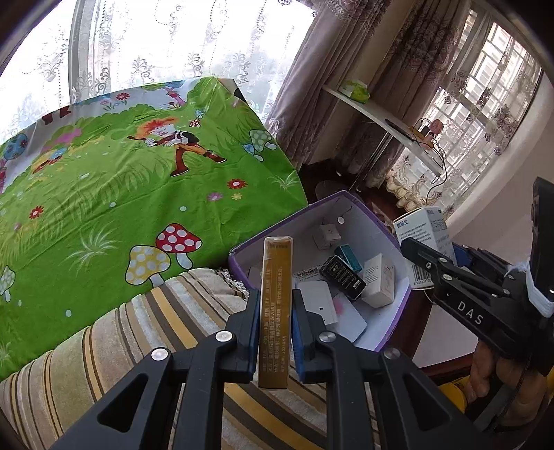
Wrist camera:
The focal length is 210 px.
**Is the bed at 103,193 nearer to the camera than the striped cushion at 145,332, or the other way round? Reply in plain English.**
Between the striped cushion at 145,332 and the bed at 103,193, the one closer to the camera is the striped cushion.

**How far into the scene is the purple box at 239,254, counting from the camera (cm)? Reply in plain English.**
The distance from the camera to the purple box at 239,254 comes out to 29.4 cm.

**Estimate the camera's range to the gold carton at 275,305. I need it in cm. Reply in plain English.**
The z-distance from the camera to the gold carton at 275,305 is 9.9 cm.

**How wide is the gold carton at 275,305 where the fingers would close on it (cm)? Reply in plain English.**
The real-world width of the gold carton at 275,305 is close to 1.5 cm.

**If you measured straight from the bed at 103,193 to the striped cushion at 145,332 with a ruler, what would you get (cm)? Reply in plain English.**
The vector from the bed at 103,193 to the striped cushion at 145,332 has a length of 26.8 cm.

